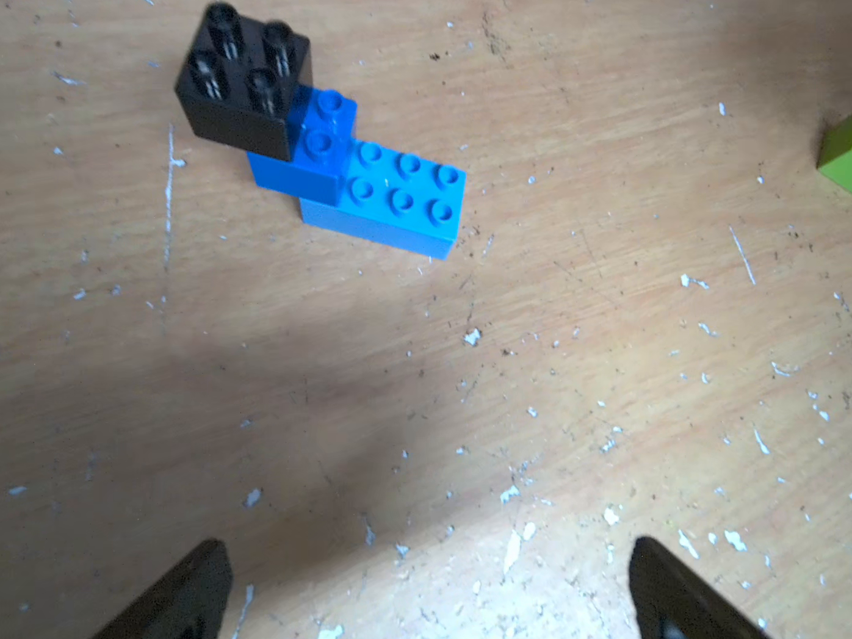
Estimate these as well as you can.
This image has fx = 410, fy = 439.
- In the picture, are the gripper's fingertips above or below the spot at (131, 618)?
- Above
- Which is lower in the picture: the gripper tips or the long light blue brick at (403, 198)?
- The gripper tips
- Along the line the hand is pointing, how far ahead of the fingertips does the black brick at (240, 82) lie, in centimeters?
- ~7.4 cm
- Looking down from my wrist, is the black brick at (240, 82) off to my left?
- Yes
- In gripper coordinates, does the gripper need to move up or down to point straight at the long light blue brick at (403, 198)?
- Up
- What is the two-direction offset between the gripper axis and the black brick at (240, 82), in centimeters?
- Left 5.2 cm, up 9.3 cm
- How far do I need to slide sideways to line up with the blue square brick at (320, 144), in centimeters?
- Left 3.3 cm
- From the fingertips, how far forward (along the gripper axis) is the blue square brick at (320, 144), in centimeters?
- ~8.6 cm
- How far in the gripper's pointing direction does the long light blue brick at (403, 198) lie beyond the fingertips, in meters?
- ~0.102 m
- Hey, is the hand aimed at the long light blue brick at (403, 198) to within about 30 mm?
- No
